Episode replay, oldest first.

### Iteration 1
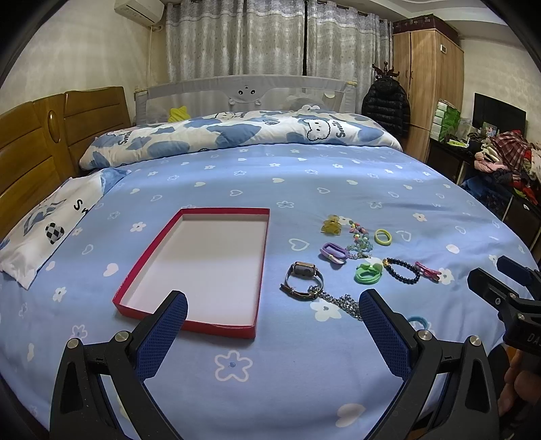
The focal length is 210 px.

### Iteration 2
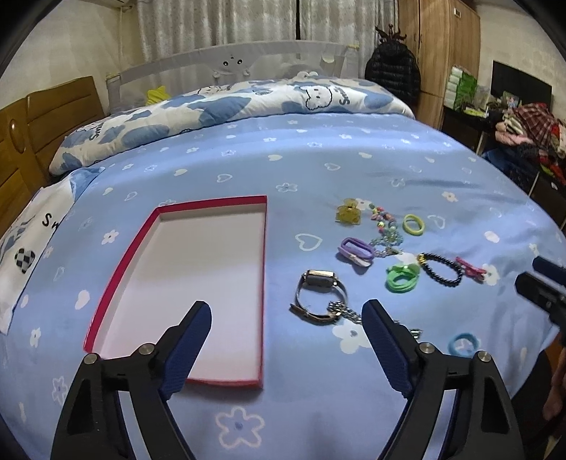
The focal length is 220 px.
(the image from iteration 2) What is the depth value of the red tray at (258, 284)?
0.258m
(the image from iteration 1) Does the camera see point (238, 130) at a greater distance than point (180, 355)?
yes
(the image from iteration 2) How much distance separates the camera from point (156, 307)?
0.231m
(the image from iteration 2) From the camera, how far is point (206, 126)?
0.839m
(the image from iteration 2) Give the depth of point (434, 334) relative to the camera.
0.184m
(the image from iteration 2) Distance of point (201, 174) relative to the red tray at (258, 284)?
0.353m
